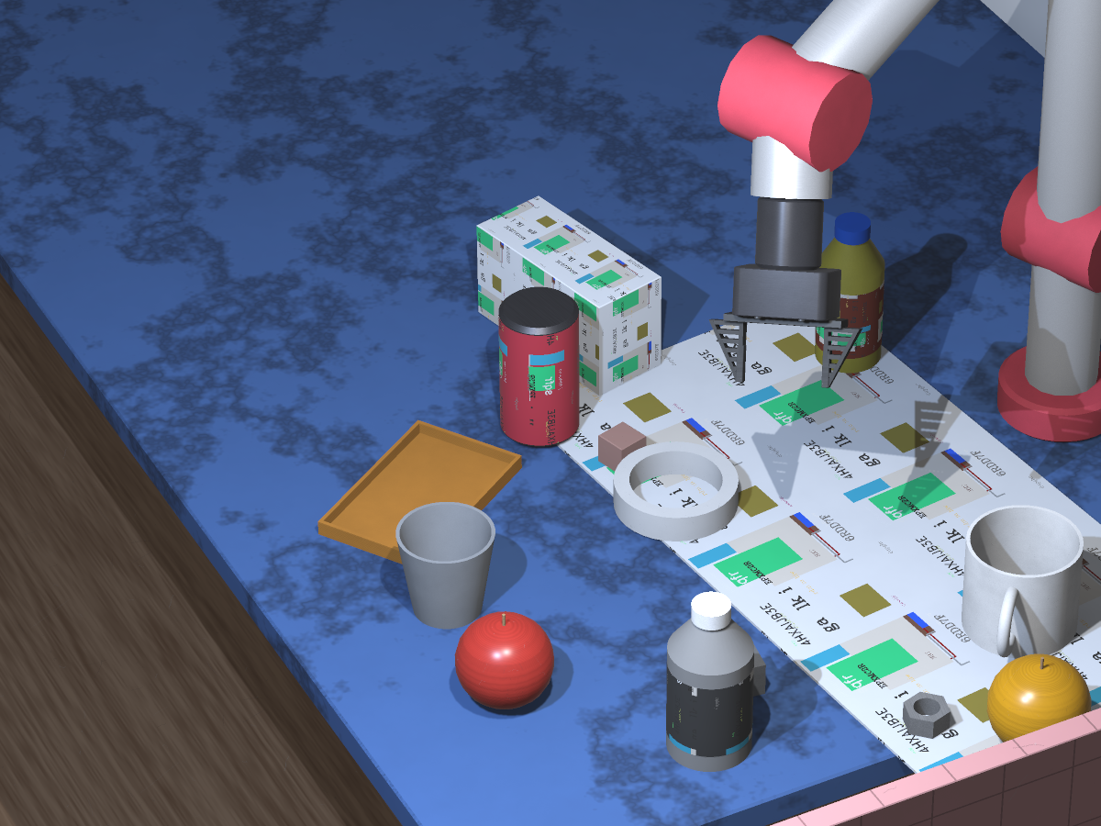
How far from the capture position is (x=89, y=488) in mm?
4897

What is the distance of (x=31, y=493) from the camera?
4.892m

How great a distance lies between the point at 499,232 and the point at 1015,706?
0.701 m

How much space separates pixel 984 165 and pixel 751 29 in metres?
0.308

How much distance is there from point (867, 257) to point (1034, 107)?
0.451 meters

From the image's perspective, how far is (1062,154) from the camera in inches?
145.21

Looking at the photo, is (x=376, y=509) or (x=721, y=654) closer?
(x=721, y=654)

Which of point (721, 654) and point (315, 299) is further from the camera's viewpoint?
point (315, 299)

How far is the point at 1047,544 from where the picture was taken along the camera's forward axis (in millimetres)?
3644

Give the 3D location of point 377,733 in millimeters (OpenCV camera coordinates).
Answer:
(-133, 246, 3546)

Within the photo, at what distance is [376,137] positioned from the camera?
421.0 centimetres

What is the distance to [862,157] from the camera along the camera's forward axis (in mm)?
4177

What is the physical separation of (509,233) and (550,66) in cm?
42.2

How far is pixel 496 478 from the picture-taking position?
378.0 cm

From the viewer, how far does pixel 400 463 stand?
3813mm

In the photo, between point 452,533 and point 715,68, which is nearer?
point 452,533

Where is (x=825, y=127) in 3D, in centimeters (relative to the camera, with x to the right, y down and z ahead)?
(20.4, -21.2, 342.5)
